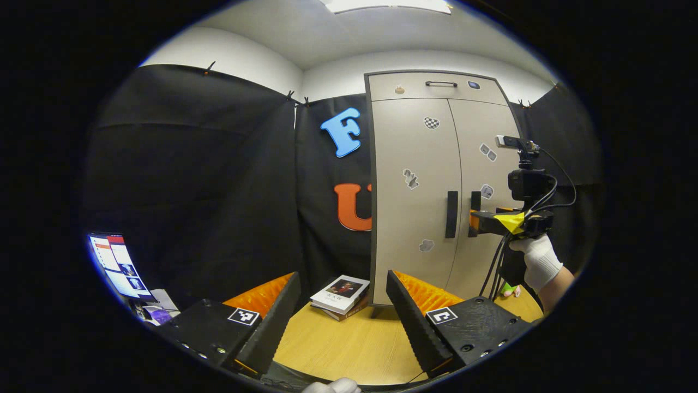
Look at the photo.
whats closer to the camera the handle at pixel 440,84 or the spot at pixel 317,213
The handle at pixel 440,84 is nearer.
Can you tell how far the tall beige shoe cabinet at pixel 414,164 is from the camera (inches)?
Roughly 17.9 in.
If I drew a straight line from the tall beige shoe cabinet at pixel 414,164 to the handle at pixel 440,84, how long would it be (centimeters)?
Roughly 34.4 cm in a straight line.
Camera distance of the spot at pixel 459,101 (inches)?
Close to 15.1 in.
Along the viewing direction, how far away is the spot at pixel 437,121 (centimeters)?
Approximately 41.9 cm.
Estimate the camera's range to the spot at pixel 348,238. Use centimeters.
Approximately 102.0 cm.
